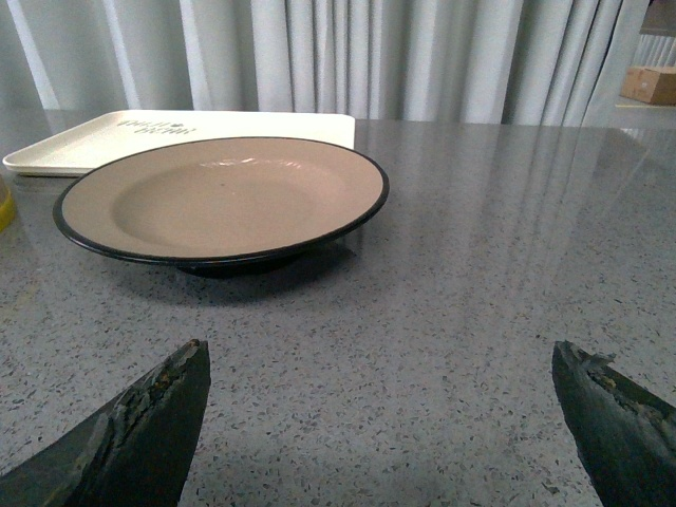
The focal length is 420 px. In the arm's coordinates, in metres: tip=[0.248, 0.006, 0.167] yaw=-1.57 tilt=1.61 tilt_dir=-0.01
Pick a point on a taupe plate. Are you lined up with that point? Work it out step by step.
Taupe plate: at (212, 203)
Where the gripper would land, going straight down: below the picture
Error right in the picture ≈ -0.111 m
Error up in the picture ≈ 0.246 m
Picture right, in the arm's axes = (cos(yaw), sin(yaw)) = (cos(-1.57), sin(-1.57)) = (0.001, -1.000)
Picture up, in the arm's axes = (-sin(yaw), cos(yaw)) = (1.000, 0.001)
Move = error right × picture right + error up × picture up = -0.111 × (0.001, -1.000) + 0.246 × (1.000, 0.001) = (0.246, 0.111) m
Goal = tip + move = (0.248, 0.006) + (0.246, 0.111) = (0.494, 0.117) m
Length of the move = √(0.246² + 0.111²) = 0.270 m
Lined up (within 0.02 m)? 0.270 ≥ 0.02, so no
